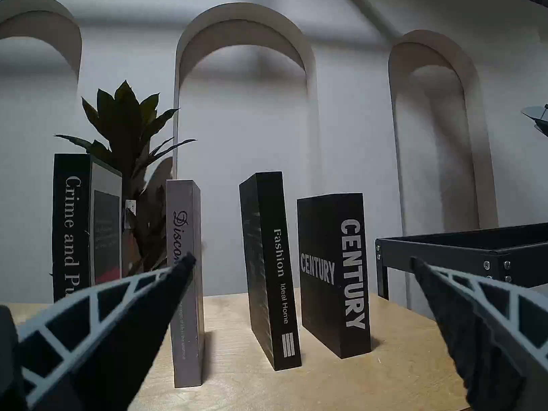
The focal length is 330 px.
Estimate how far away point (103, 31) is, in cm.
159.4
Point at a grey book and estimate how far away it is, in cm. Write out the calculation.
Location: (183, 192)
Endpoints: (182, 179), (188, 386)
Size in pixels = √((188 - 182)² + (386 - 179)²) = 207 px
Real size ≈ 23.8 cm
Depth = focal length · real size / size in pixels = 330 · 23.8 / 207 = 37.9 cm
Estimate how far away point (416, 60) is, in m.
2.397
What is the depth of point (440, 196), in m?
2.290
